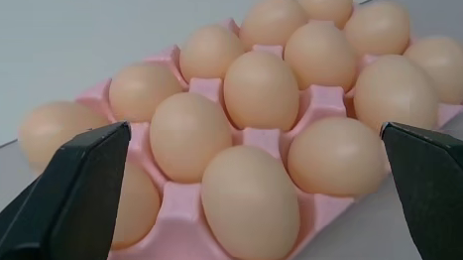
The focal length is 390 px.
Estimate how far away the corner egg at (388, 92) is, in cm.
18.3
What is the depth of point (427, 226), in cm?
8.3
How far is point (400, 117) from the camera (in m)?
0.181
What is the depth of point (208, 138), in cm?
17.6
